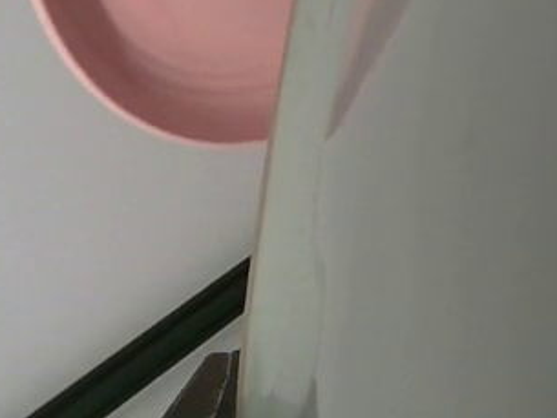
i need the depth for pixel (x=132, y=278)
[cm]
Somewhere near 61.4 centimeters.
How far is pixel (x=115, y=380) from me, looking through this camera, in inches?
24.6 inches, roughly.
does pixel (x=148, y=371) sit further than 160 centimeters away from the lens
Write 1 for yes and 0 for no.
0
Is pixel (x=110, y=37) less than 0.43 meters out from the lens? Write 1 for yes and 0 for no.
1
